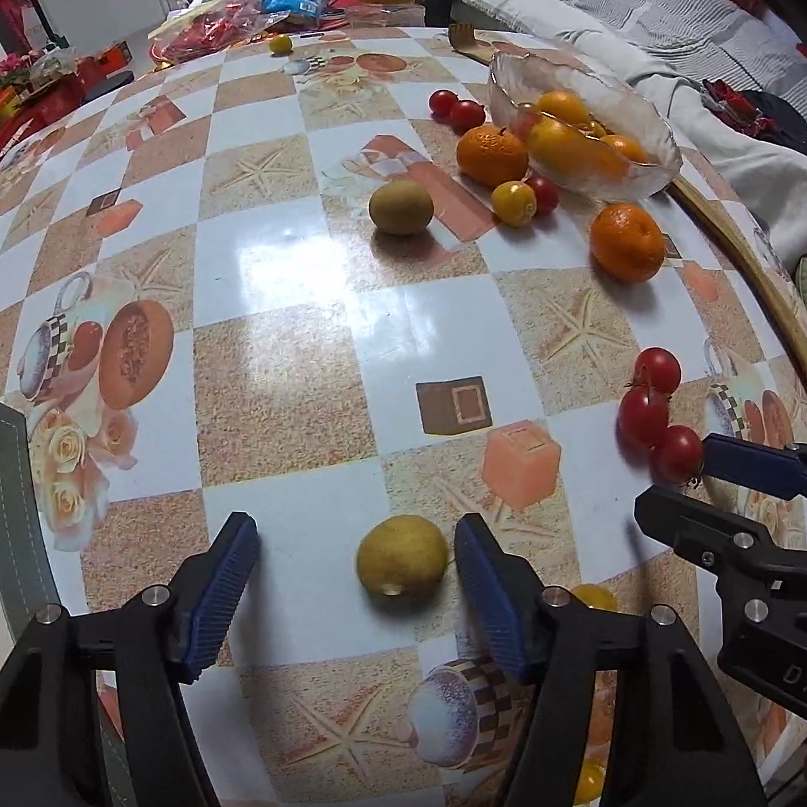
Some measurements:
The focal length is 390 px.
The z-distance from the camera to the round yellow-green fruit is 103 millimetres.
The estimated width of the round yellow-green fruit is 28 millimetres.
